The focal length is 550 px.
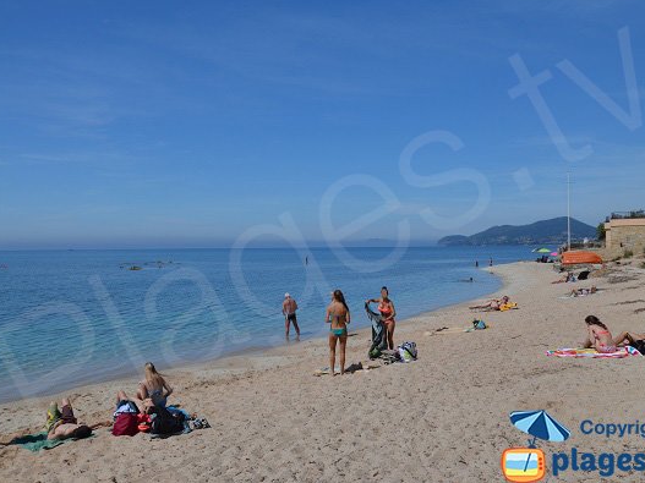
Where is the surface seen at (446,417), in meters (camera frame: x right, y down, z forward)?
(1.63, 2.33, 7.21)

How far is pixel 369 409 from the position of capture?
7.83 metres

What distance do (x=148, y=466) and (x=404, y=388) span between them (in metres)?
4.34

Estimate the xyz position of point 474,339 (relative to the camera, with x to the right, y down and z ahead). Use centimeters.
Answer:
(386, 250, 1392)

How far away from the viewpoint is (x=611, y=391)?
761 cm

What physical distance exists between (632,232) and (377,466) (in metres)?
44.0

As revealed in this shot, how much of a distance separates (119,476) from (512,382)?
5.99m

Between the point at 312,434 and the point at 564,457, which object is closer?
the point at 564,457

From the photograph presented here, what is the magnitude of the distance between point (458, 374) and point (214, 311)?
18850mm

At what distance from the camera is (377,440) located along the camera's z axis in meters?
6.48

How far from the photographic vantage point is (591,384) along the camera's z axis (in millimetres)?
8064

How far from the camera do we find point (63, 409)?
7.81 meters

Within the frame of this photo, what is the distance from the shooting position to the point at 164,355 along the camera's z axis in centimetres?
1591

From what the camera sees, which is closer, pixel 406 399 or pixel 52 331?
pixel 406 399

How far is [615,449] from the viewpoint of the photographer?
5.75 m

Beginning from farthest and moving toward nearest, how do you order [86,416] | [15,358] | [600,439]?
[15,358], [86,416], [600,439]

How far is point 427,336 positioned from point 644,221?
34.4 meters

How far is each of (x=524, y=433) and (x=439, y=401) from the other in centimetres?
180

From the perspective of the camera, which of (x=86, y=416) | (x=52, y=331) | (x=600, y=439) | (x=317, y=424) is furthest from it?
(x=52, y=331)

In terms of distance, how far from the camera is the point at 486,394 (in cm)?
820

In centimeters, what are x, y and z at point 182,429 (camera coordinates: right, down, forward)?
(-188, 254, 733)

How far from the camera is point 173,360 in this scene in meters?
15.2

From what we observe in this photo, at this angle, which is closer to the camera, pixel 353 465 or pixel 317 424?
pixel 353 465
